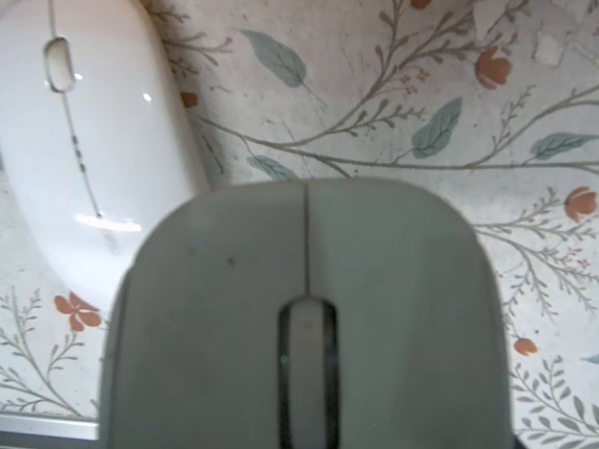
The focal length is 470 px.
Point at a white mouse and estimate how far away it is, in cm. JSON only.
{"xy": [103, 166], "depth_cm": 14.9}
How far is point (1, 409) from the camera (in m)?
0.211
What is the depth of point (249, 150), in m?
0.175
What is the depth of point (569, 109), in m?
0.165
